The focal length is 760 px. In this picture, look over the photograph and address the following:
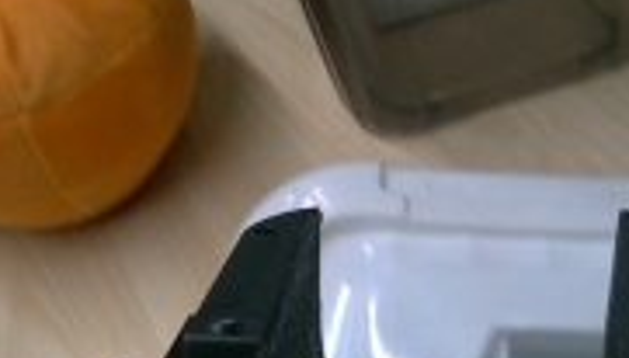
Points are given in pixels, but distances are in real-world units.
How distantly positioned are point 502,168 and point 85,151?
5.48 inches

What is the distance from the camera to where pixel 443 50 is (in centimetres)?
26.0

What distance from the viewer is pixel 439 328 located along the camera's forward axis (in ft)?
0.598

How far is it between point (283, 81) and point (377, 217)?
0.143m

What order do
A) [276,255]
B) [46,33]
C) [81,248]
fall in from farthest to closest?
[81,248]
[46,33]
[276,255]

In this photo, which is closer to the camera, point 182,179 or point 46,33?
point 46,33

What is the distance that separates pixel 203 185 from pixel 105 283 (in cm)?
5.2

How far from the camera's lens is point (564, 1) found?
25.6 centimetres

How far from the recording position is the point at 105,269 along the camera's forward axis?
27.8 cm

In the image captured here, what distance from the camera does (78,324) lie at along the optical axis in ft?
0.859

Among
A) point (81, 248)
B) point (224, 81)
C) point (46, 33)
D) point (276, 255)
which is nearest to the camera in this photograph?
point (276, 255)

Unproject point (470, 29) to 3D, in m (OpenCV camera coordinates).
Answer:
(0.054, -0.051, 0.257)

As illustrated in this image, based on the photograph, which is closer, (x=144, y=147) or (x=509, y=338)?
(x=509, y=338)

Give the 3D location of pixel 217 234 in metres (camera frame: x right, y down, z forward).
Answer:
(-0.034, 0.020, 0.276)

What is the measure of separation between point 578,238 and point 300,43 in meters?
0.192

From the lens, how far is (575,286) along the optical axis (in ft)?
0.603

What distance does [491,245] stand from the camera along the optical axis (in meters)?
0.196

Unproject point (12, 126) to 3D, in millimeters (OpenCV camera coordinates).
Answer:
(-88, -15, 234)

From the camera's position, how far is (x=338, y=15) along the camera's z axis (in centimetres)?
24.8

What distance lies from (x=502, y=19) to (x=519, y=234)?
3.66 inches

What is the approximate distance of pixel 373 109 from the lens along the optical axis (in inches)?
10.94

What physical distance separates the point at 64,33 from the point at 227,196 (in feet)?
0.280

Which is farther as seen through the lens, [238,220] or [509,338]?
[238,220]
